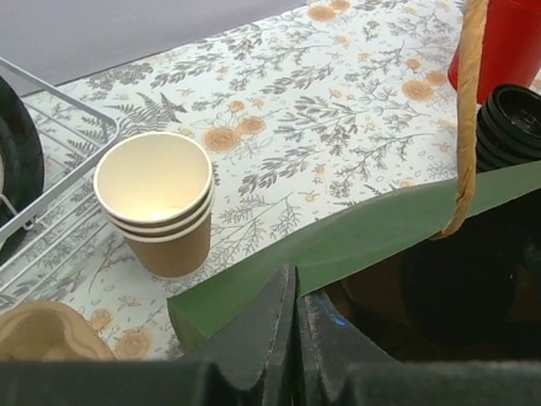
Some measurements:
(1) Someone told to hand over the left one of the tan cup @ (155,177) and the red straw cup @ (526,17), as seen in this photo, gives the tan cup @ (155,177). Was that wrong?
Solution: no
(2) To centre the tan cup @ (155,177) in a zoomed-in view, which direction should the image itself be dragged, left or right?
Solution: right
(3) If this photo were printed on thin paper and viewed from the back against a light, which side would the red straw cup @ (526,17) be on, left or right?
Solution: left
